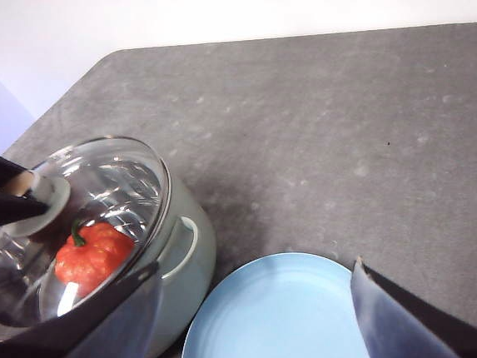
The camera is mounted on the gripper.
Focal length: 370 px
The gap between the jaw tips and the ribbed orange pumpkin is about 0.299 m.
